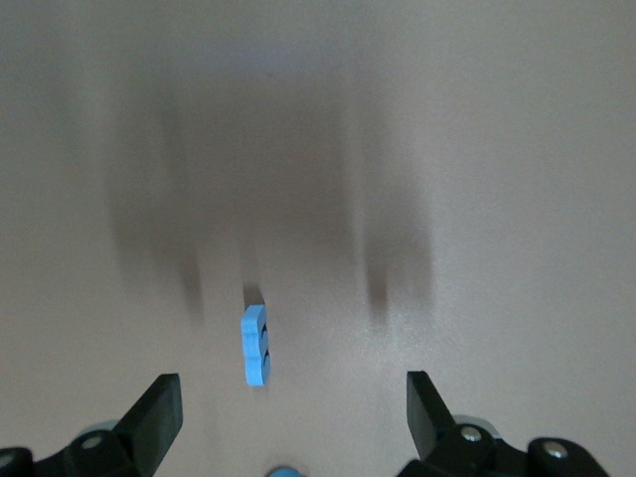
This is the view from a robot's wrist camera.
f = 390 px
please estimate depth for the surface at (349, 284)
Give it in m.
0.197 meters.
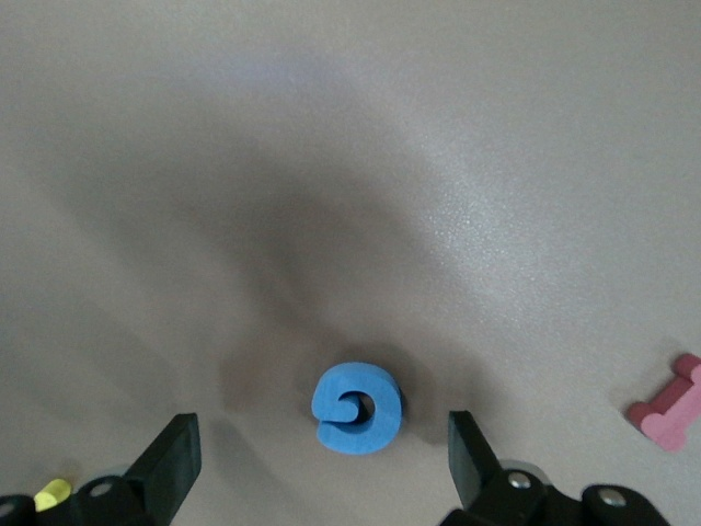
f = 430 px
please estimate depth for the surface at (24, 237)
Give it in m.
0.147 meters.
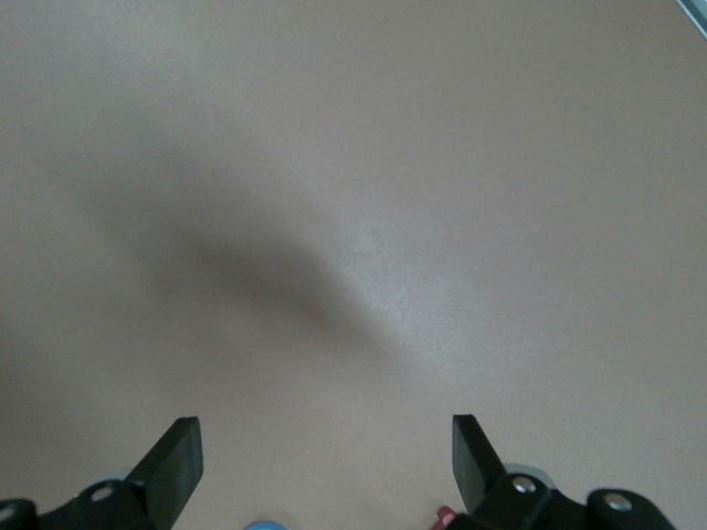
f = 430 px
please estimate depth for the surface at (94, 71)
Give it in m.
0.249 meters.
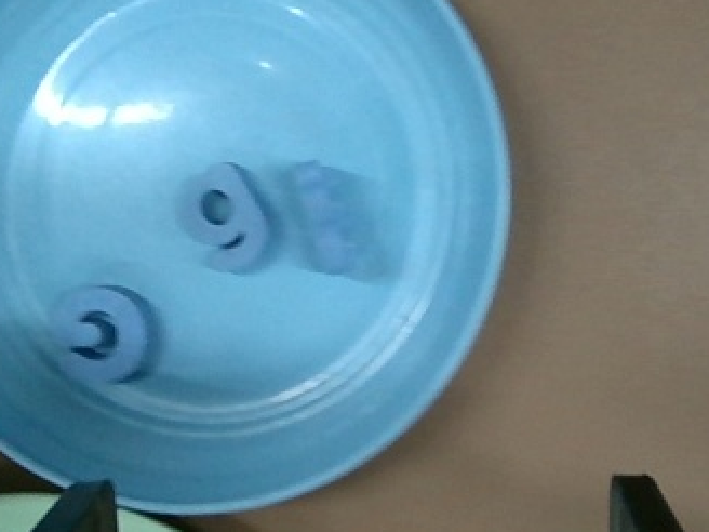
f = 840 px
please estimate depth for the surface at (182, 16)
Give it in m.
0.281 meters.
